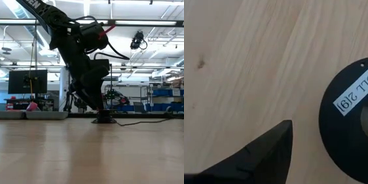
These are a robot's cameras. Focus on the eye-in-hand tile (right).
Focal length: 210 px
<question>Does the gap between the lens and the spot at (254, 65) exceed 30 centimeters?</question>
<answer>No.</answer>
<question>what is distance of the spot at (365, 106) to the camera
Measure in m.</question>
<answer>0.103</answer>
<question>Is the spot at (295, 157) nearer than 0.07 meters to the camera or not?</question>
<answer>No.</answer>
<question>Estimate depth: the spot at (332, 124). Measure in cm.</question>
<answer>10.5</answer>
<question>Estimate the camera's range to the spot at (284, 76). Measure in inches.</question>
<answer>5.9</answer>
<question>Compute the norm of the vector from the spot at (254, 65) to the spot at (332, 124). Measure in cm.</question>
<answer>7.5</answer>
